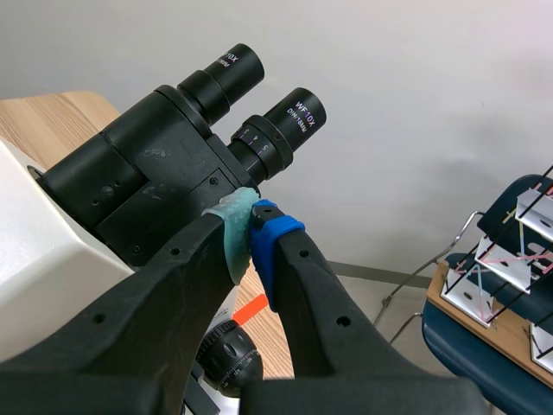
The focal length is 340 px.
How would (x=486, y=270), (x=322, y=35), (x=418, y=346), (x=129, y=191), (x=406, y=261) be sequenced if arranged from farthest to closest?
(x=406, y=261)
(x=418, y=346)
(x=486, y=270)
(x=322, y=35)
(x=129, y=191)

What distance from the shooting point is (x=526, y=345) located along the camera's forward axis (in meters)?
0.978

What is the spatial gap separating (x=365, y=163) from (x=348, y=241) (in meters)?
0.402

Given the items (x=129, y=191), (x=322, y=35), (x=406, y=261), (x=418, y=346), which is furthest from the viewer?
(x=406, y=261)

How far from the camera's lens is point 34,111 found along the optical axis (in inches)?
27.06

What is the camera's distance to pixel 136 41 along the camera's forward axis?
908mm

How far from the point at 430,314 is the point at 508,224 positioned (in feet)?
1.131

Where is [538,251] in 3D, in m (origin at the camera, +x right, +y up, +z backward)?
(0.728, -0.129, -0.946)

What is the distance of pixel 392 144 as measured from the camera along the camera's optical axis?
3.735 ft

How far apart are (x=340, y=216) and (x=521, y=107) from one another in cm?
70.0

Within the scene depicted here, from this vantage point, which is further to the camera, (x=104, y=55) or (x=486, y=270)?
(x=486, y=270)

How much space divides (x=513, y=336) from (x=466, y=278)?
20.4 cm

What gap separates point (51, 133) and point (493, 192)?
136.9cm

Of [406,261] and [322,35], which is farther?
[406,261]

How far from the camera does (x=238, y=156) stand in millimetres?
177

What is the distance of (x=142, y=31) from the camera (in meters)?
0.893

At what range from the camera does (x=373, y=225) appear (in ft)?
4.547

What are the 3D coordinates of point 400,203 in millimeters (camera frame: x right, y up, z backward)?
(456, 8, -1302)

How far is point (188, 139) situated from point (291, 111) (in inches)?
2.40

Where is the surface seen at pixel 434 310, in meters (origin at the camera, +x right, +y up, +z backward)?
(0.458, -0.317, -1.011)

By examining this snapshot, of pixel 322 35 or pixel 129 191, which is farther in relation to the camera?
pixel 322 35

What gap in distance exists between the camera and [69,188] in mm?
140

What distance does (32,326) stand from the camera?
0.392 feet
